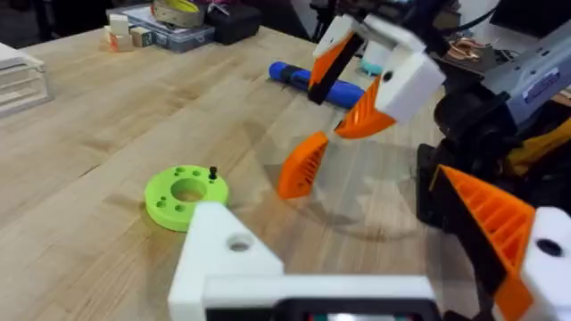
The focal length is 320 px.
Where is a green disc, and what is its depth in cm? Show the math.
Pixel: (181, 186)
Edge pixels: (151, 216), (208, 177)
Apparent span = √((208 − 151)² + (216 − 177)²) = 69 px
Actual span ≈ 7.5 cm
Depth = focal length × actual span / apparent span = 320 × 7.5 / 69 = 34.8 cm
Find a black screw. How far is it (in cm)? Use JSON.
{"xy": [212, 168], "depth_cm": 37.2}
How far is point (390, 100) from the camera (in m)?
0.27
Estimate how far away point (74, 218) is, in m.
0.32
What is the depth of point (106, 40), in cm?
65.4
